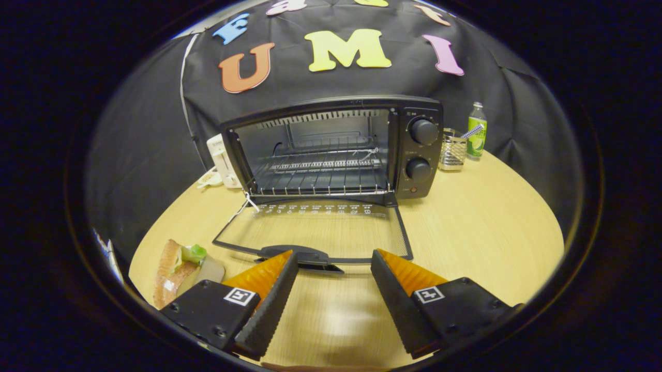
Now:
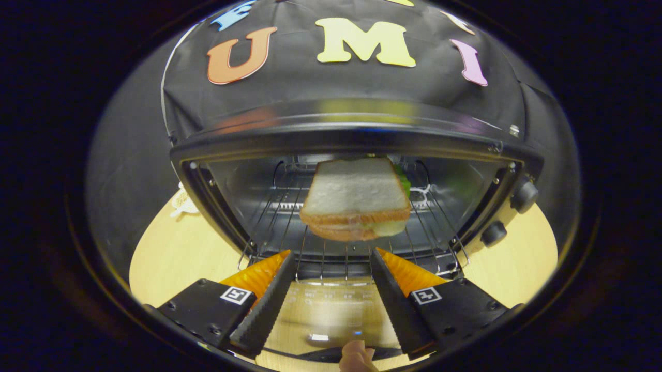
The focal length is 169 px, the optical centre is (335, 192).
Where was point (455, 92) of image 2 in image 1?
[432, 84]
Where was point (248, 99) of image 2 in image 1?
[259, 104]
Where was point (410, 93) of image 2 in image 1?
[388, 90]
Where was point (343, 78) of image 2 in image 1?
[331, 83]
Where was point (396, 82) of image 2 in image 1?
[375, 82]
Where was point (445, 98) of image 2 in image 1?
[422, 90]
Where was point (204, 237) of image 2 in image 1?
[223, 196]
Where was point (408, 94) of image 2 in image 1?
[386, 90]
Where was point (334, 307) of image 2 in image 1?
[294, 228]
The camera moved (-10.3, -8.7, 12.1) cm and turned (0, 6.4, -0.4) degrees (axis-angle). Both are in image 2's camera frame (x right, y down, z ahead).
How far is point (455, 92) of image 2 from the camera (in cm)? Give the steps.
Match in image 1: (432, 84)
Lens distortion: too large to triangulate
Estimated depth: about 41.3 cm
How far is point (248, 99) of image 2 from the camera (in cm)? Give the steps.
Match in image 1: (259, 104)
Lens distortion: too large to triangulate
Estimated depth: about 45.4 cm
